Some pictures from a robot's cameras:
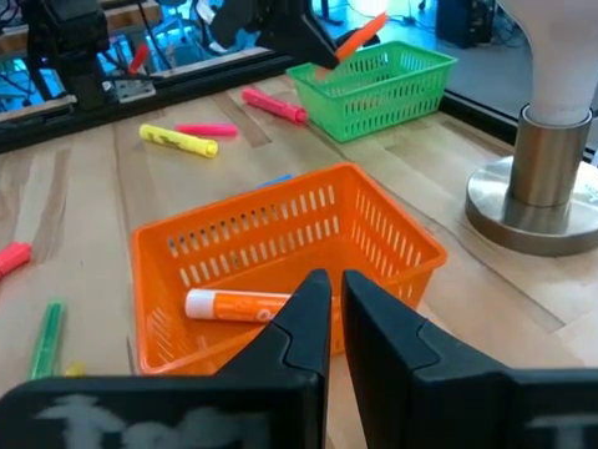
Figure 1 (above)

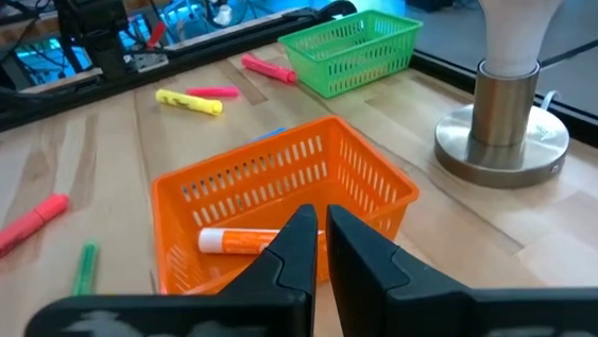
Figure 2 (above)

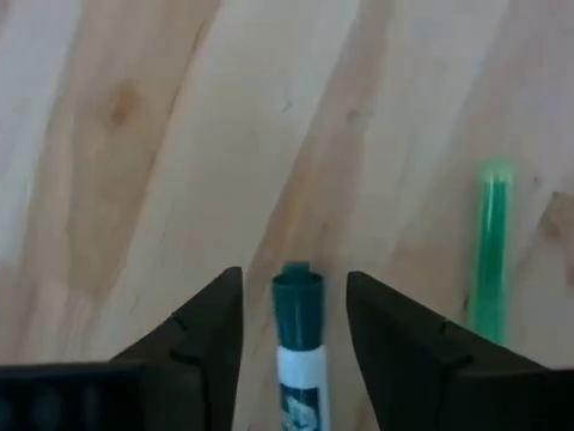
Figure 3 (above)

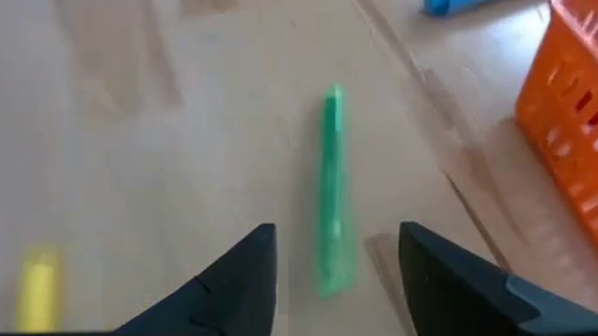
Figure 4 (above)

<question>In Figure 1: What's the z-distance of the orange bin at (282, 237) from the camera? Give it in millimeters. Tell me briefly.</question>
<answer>285 millimetres from the camera.</answer>
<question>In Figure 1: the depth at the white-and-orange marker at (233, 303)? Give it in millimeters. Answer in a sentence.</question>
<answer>The white-and-orange marker at (233, 303) sits about 247 millimetres away.</answer>
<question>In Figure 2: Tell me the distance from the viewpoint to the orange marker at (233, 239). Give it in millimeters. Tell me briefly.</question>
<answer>Somewhere near 247 millimetres.</answer>
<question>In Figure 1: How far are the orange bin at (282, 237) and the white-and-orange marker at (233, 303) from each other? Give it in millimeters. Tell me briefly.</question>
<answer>roughly 61 millimetres</answer>
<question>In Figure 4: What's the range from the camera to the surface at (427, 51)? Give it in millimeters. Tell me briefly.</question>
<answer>196 millimetres, roughly.</answer>
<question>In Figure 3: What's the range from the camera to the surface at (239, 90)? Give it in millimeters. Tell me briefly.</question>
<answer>Roughly 125 millimetres from the viewpoint.</answer>
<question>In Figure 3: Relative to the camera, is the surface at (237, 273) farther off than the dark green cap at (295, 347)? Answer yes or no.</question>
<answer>no</answer>
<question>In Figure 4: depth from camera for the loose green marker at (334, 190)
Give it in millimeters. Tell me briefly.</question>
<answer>Around 158 millimetres.</answer>
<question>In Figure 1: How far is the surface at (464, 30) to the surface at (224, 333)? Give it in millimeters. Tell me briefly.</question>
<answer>Estimated: 3405 millimetres.</answer>
